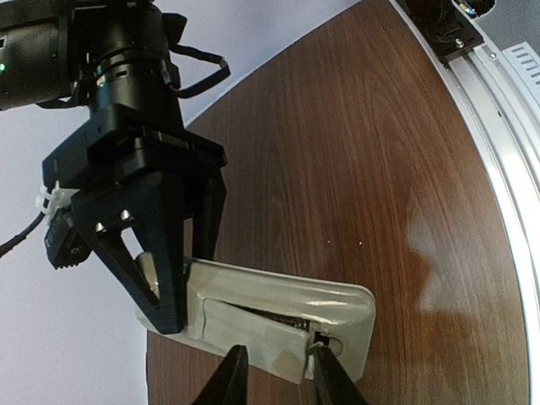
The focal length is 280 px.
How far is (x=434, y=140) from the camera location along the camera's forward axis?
0.906ft

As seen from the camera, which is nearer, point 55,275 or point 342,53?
point 342,53

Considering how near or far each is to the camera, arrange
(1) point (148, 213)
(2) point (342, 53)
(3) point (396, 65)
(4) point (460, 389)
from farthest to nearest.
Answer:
(2) point (342, 53)
(3) point (396, 65)
(4) point (460, 389)
(1) point (148, 213)

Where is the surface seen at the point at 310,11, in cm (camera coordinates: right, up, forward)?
(6.7, 41.2, 48.4)

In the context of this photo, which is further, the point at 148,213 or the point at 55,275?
the point at 55,275

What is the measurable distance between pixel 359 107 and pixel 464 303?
27.5 centimetres

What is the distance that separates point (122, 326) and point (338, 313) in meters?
0.672

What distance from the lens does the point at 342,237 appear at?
0.324 m

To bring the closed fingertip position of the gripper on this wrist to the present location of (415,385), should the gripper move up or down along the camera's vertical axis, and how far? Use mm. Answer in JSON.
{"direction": "down", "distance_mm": 115}

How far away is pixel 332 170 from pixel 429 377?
0.269 meters

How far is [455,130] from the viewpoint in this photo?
0.854 feet

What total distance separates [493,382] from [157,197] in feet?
0.960

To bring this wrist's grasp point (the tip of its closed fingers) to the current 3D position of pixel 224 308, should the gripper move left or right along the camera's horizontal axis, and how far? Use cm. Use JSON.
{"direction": "left", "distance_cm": 2.5}

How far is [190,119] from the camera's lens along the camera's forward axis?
73.9cm

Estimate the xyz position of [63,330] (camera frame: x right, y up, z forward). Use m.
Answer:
(-0.483, -0.269, 0.478)

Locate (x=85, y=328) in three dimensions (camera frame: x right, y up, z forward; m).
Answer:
(-0.446, -0.273, 0.520)

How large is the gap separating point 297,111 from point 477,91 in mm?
276

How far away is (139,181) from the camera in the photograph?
4.32 inches

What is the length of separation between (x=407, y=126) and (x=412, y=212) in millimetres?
105

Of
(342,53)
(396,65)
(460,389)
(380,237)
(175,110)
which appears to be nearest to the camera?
(175,110)

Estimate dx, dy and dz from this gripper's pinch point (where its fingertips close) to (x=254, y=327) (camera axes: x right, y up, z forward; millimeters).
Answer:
(-11, 2, 24)

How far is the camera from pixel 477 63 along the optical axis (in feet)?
0.823

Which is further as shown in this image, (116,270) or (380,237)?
(380,237)

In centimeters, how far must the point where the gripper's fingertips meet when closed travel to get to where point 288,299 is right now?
2.8

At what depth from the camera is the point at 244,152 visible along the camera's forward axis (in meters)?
0.507

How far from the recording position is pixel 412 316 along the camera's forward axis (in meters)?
0.243

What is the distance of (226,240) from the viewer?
0.469 meters
